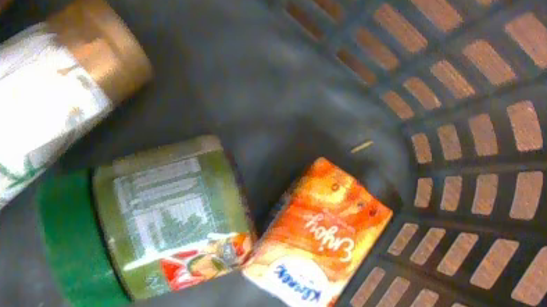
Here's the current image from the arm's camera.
### Does the orange packet fit in 3 centimeters of space side to side?
A. Yes
B. No
B. No

### Can u tell how long the orange packet is
A. 7.6 centimeters
B. 14.0 centimeters
A. 7.6 centimeters

### Give me the range from the camera to the orange packet.
A. 24.3 centimeters
B. 11.8 centimeters
C. 50.0 centimeters
A. 24.3 centimeters

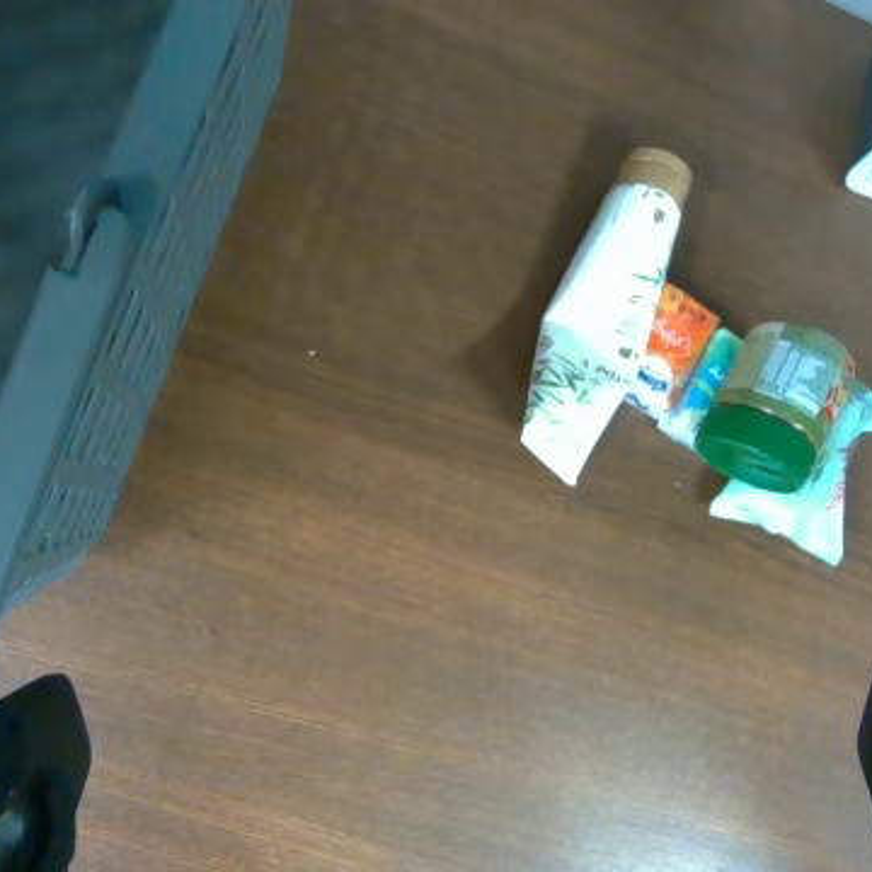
### Does the jar fit in 4 centimeters of space side to side?
A. No
B. Yes
A. No

### Can u tell how long the jar is
A. 9.4 centimeters
B. 5.4 centimeters
C. 3.1 centimeters
D. 16.4 centimeters
A. 9.4 centimeters

### Give me the range from the camera to the jar.
A. 43.4 centimeters
B. 19.9 centimeters
A. 43.4 centimeters

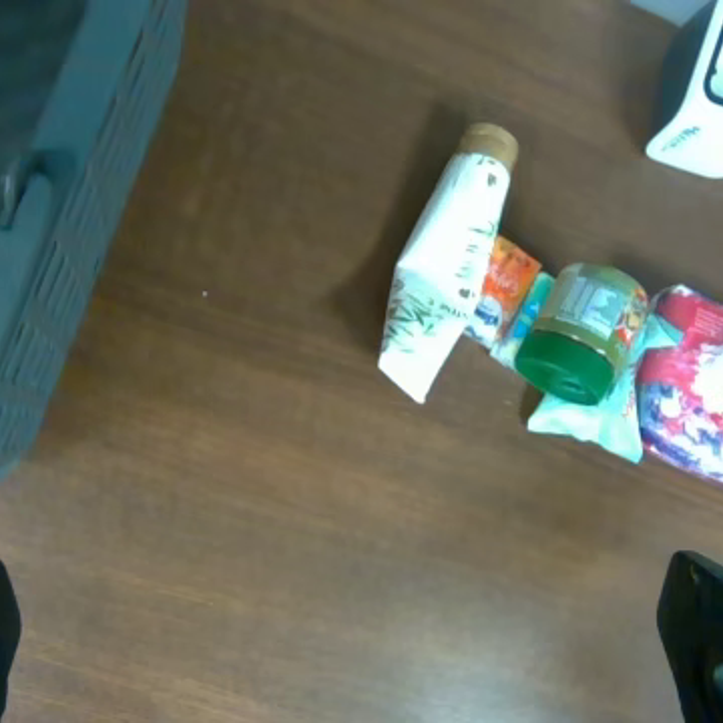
### Does the tube fit in 11 centimeters of space side to side?
A. Yes
B. No
A. Yes

### Can u tell how long the tube is
A. 8.5 centimeters
B. 21.3 centimeters
C. 13.4 centimeters
D. 33.9 centimeters
B. 21.3 centimeters

### Give me the range from the camera to the pale green packet at 603,422.
A. 48.1 centimeters
B. 107.6 centimeters
C. 32.2 centimeters
D. 72.0 centimeters
A. 48.1 centimeters

